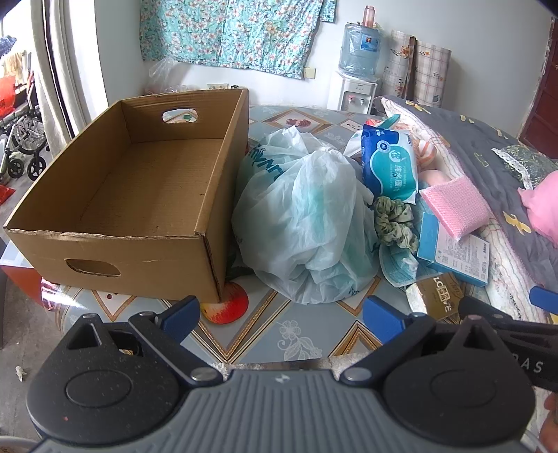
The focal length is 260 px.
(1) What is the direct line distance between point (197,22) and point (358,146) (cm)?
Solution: Straight line: 158.4 cm.
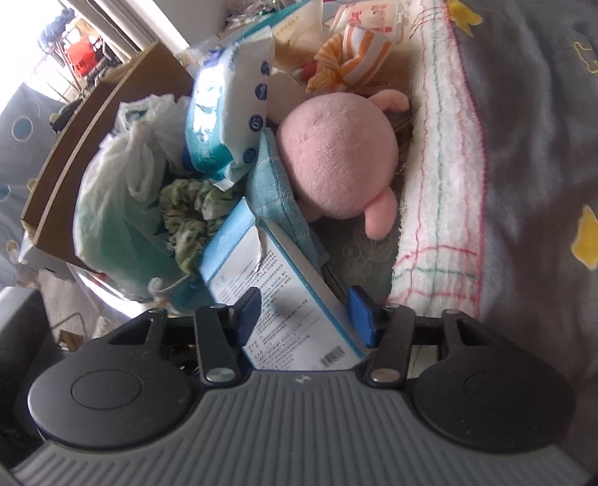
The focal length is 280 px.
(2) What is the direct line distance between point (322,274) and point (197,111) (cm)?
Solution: Straight line: 18.0 cm.
